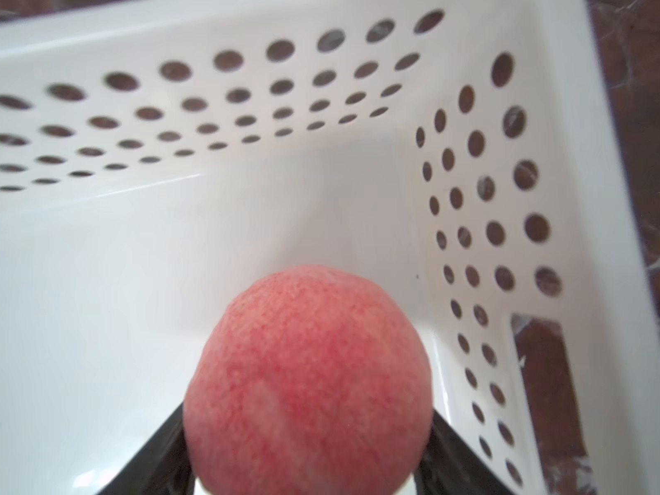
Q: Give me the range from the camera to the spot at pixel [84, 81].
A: Approximately 6.8 cm.
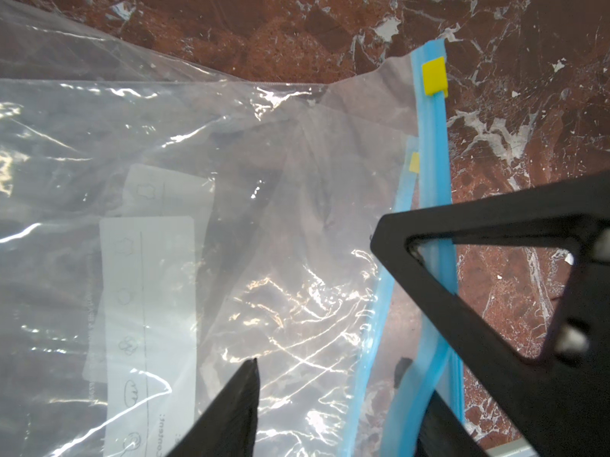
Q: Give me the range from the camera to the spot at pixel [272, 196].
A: Approximately 18.3 cm.
